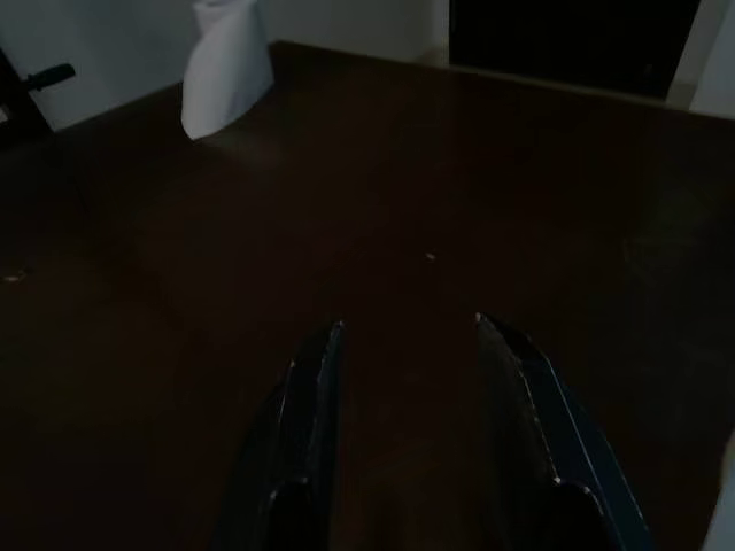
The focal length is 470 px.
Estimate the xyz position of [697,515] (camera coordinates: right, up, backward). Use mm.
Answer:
(135, -98, -195)

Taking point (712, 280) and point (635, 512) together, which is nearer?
point (635, 512)

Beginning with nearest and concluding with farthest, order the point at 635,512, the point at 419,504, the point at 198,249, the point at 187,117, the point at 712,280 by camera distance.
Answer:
the point at 635,512
the point at 419,504
the point at 712,280
the point at 198,249
the point at 187,117

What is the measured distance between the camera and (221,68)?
516mm

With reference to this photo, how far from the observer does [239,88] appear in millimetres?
541

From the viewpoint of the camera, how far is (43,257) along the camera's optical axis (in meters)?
0.397

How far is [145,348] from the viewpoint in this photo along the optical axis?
0.299 metres

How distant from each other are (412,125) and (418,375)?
30.0cm

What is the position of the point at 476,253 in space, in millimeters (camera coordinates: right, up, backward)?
(73, 16, -322)

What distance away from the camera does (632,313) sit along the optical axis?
10.51 inches

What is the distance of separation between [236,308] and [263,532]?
26.1 cm

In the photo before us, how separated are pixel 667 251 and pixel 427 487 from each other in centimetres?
21.4

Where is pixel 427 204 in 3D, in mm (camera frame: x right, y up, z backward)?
(46, 56, -373)

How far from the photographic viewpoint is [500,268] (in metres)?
0.308

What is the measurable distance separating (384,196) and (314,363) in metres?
0.312

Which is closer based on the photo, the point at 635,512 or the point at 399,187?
the point at 635,512

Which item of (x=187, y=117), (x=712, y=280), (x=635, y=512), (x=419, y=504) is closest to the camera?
(x=635, y=512)

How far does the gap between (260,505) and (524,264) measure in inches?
10.63

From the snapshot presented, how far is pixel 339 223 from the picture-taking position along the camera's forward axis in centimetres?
37.3

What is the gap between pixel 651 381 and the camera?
23.7 centimetres

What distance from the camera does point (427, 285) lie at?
1.005 feet
